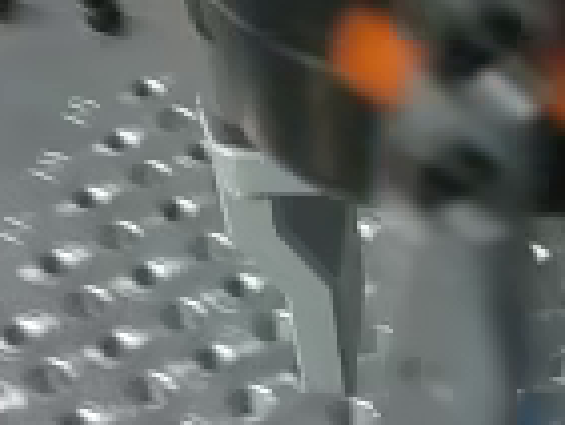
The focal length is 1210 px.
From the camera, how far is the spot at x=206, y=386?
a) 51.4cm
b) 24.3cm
b
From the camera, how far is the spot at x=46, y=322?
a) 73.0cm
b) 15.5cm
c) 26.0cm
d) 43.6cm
c
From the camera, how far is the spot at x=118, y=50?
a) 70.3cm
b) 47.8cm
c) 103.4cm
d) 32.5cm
d
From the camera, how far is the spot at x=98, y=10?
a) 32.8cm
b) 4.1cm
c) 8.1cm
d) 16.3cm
a
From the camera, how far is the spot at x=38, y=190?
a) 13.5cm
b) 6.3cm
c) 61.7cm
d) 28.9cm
d
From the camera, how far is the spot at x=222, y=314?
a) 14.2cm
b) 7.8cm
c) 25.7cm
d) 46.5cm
c
